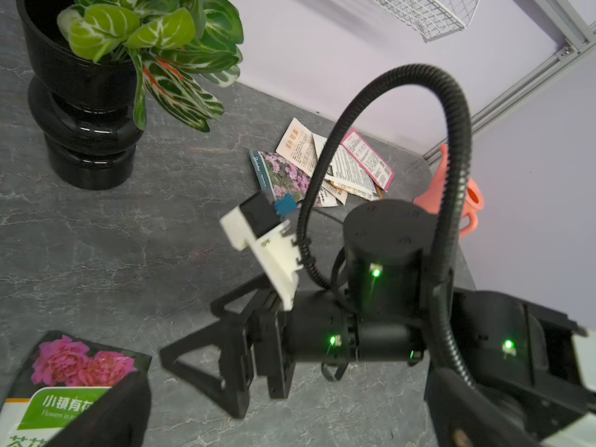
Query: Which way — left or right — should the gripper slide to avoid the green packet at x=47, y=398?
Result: Right
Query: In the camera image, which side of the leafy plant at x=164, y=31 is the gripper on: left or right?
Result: Right
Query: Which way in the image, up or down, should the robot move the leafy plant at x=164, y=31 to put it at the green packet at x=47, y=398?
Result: Down
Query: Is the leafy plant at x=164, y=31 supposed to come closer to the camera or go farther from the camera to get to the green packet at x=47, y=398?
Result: Farther
